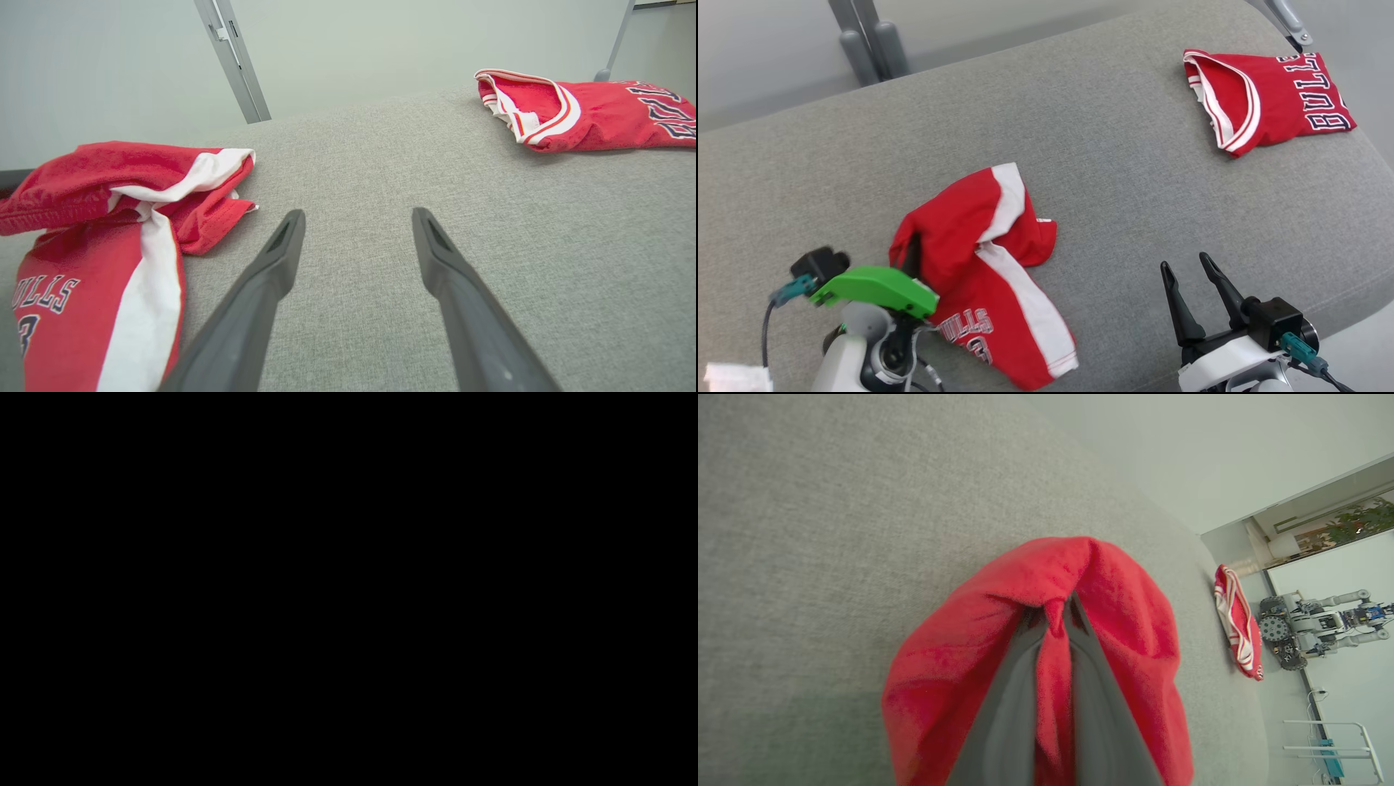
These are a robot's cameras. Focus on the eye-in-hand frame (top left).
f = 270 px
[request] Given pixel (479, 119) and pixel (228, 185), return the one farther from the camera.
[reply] Pixel (479, 119).
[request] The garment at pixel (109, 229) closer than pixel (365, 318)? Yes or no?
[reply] No.
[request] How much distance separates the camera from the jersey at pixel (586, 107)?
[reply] 26.0 cm.
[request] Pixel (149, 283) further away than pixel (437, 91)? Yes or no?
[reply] No.
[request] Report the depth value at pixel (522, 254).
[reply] 18.2 cm.
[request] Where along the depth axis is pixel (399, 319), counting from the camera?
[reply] 16.5 cm.
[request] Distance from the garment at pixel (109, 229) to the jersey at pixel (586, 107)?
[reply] 46.6 cm.
